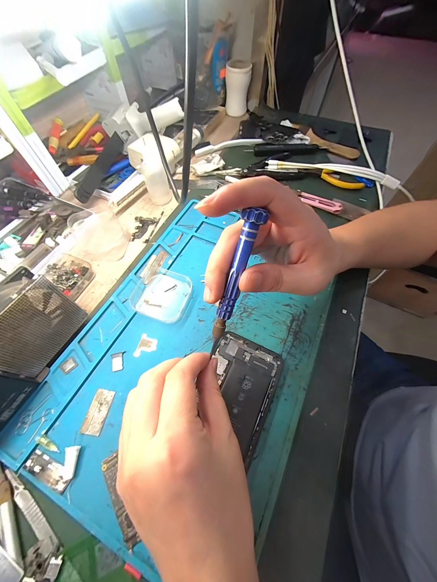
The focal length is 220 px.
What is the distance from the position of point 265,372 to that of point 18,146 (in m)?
0.433

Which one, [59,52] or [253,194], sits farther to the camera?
[59,52]

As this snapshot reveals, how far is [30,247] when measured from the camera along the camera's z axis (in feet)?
1.020

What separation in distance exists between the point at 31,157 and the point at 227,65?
1.335 feet

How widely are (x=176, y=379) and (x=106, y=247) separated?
249 millimetres

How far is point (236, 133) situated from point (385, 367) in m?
0.584

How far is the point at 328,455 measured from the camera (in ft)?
0.639

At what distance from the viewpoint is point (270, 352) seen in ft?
0.778

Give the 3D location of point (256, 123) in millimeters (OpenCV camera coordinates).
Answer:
(80, -354, 461)

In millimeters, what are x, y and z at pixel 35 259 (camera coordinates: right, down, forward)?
(-250, -43, 298)

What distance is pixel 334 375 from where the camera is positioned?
22.9cm

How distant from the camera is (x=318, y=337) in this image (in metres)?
0.248

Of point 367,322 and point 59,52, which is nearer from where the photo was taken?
point 59,52

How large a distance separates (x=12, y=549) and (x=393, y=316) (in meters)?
1.317

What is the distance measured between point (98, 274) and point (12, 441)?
0.190 m

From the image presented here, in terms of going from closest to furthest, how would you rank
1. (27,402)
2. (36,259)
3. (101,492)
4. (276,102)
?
(101,492), (27,402), (36,259), (276,102)

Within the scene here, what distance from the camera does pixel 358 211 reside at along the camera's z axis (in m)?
0.345

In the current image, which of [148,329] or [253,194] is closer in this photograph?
[253,194]

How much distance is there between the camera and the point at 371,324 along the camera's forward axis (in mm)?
1038

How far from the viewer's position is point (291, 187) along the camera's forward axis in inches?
15.00

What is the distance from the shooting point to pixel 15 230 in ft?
1.076

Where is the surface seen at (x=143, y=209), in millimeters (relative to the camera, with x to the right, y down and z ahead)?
(-124, -134, 360)

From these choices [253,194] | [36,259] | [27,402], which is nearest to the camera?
[253,194]
